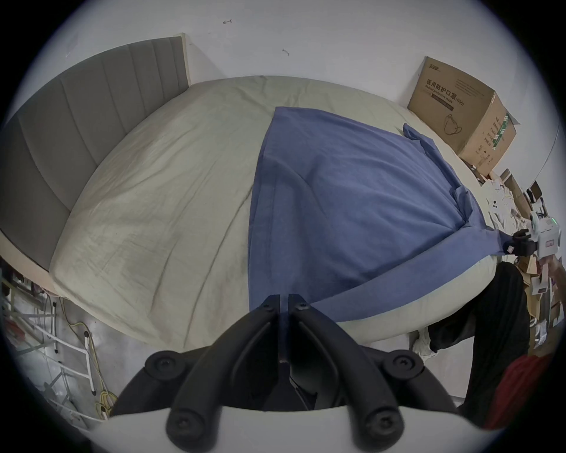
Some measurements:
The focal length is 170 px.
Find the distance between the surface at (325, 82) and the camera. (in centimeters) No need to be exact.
71 cm.
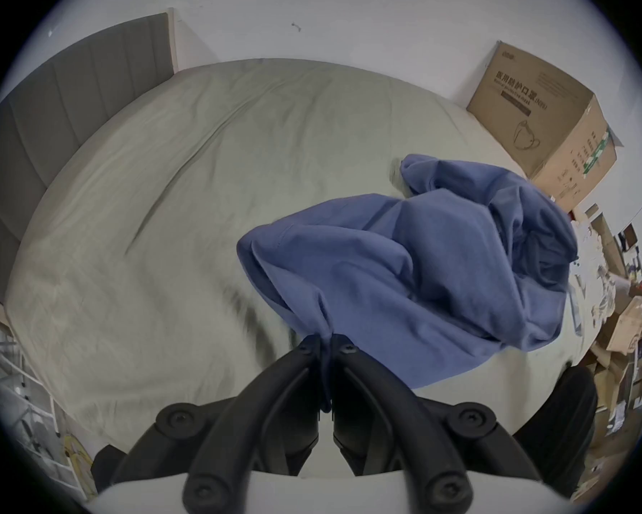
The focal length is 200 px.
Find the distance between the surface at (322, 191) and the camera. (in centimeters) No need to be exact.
21 cm.
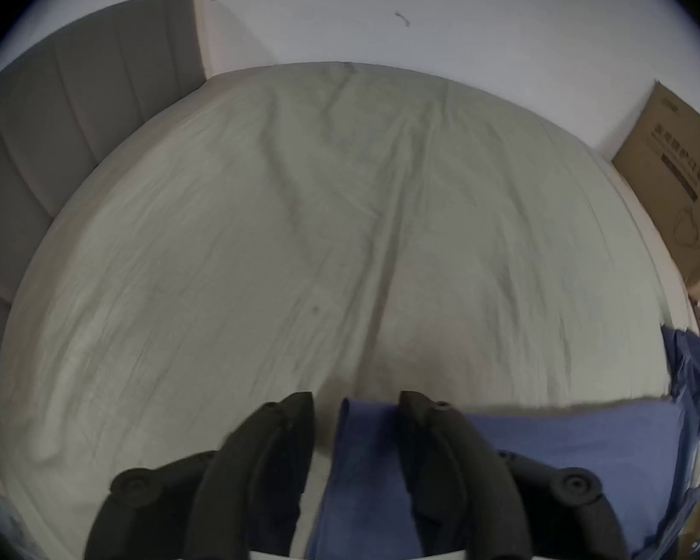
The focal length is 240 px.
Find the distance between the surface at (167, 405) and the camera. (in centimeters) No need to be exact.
10 cm.
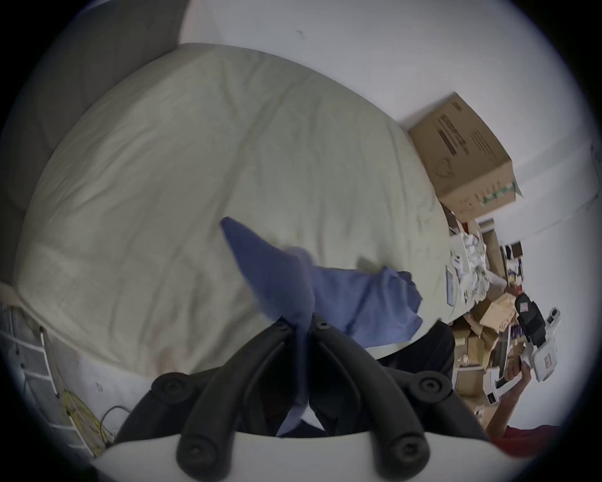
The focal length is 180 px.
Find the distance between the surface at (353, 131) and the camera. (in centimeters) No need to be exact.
52 cm.
